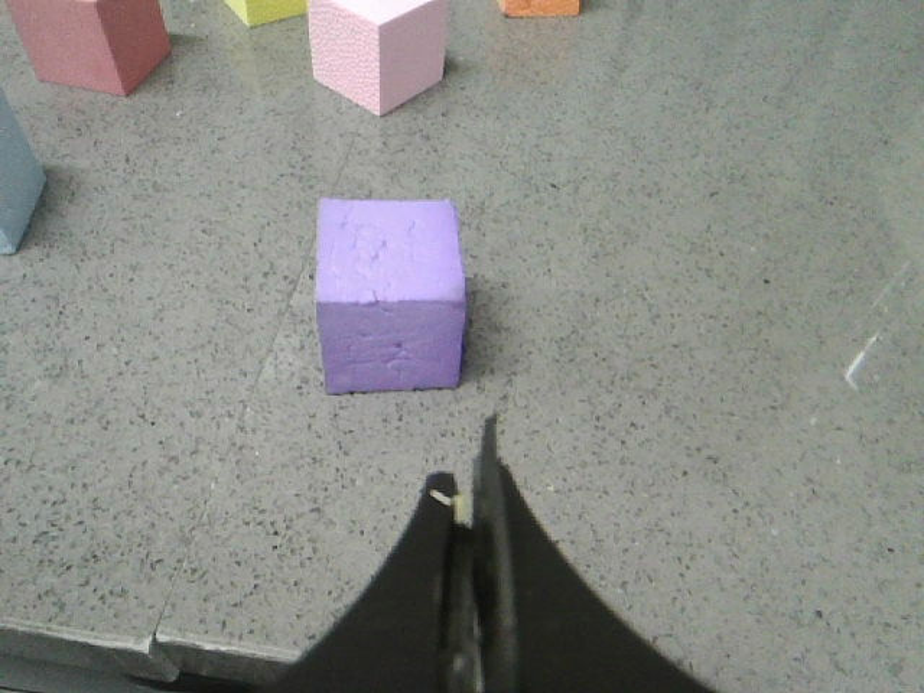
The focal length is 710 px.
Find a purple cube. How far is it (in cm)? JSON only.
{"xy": [390, 296], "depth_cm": 27.2}
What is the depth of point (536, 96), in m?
0.478
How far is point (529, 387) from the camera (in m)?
0.320
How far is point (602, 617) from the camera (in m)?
0.073
